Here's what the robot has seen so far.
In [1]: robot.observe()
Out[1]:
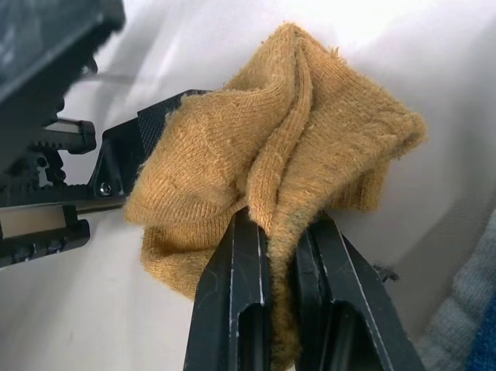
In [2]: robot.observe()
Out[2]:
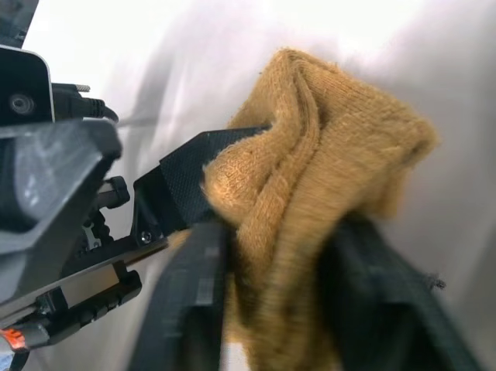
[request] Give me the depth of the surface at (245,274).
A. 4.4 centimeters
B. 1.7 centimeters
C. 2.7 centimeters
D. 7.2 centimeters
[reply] D
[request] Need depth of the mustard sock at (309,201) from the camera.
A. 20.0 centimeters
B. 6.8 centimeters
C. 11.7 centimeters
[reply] B
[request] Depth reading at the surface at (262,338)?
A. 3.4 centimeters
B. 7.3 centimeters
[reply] B
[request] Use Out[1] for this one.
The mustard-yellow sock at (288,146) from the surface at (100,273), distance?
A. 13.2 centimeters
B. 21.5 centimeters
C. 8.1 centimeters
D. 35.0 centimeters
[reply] A
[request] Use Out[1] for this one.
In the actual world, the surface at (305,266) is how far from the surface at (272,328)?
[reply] 1.5 centimeters.
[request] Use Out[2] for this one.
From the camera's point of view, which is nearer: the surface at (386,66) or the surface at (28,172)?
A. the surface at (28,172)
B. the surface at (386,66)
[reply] A
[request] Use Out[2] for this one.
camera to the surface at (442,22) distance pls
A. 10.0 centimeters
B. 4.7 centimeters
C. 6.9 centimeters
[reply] A
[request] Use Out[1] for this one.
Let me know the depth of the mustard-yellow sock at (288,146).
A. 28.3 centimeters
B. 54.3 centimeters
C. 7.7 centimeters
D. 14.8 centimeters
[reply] C
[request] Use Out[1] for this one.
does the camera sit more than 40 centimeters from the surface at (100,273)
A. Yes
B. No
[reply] B
